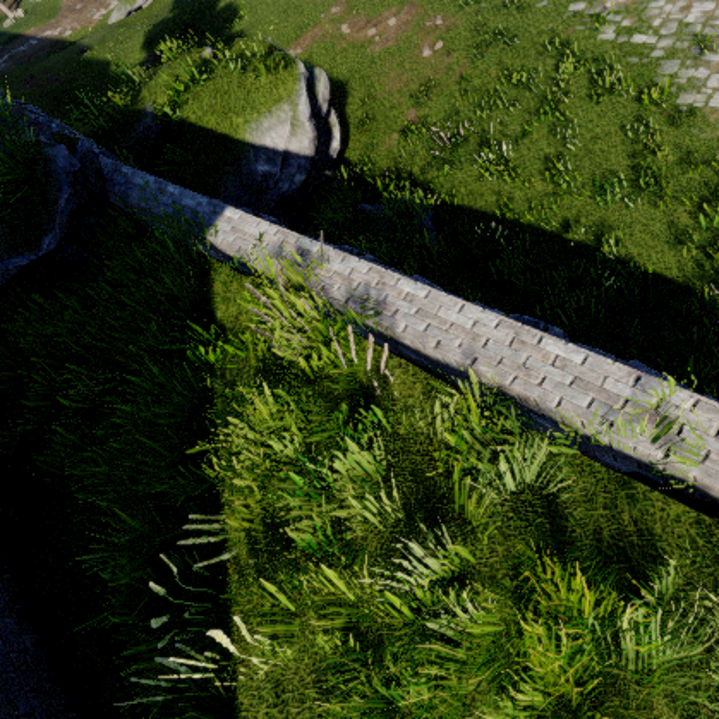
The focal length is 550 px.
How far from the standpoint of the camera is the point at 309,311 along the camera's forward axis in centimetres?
528

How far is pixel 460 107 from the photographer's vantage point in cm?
1288

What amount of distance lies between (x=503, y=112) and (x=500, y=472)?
10628 millimetres

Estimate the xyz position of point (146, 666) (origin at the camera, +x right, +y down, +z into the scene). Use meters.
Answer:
(-1.58, 2.26, 4.22)

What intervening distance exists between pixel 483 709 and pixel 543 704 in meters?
0.38

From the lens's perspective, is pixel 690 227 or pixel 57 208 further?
pixel 690 227

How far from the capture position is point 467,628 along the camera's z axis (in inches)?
133

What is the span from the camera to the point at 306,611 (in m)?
4.15

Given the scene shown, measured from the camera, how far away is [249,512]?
174 inches

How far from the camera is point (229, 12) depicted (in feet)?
66.2

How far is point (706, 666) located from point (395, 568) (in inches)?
73.8

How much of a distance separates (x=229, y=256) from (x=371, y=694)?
5.31 metres

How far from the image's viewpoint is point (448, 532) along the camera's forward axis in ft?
13.0

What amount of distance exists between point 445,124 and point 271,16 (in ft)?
36.1

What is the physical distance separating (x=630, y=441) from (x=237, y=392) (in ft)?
11.6

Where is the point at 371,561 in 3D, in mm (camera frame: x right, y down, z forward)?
(90, 1461, 4086)

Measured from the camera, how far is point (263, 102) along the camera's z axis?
35.2 feet

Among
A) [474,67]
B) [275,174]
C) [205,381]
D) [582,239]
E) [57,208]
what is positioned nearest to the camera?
[205,381]

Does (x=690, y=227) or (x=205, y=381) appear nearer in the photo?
(x=205, y=381)

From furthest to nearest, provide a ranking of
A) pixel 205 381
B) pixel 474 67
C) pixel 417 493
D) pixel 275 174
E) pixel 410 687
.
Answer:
pixel 474 67, pixel 275 174, pixel 205 381, pixel 417 493, pixel 410 687

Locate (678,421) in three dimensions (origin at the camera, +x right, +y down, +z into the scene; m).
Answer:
(2.08, 0.39, 3.59)

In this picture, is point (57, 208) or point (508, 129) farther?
point (508, 129)

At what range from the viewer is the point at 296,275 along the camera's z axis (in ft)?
18.3
